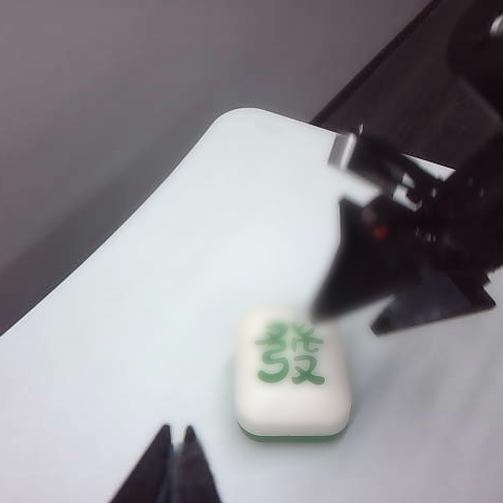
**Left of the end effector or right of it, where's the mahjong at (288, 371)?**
right

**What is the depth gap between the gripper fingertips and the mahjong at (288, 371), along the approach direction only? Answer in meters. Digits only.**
0.201

